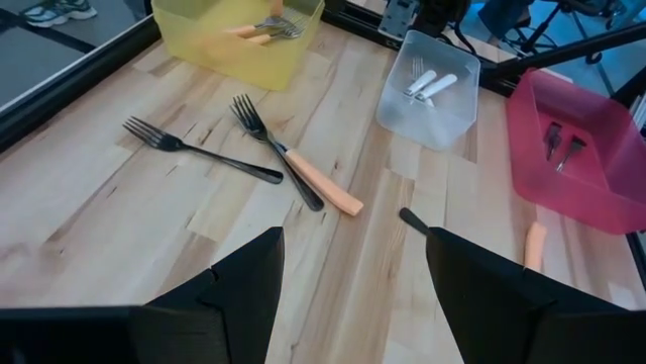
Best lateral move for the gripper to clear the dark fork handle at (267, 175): right.
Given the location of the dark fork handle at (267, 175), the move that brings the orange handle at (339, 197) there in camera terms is 0.080 m left, 0.025 m up and 0.005 m forward.
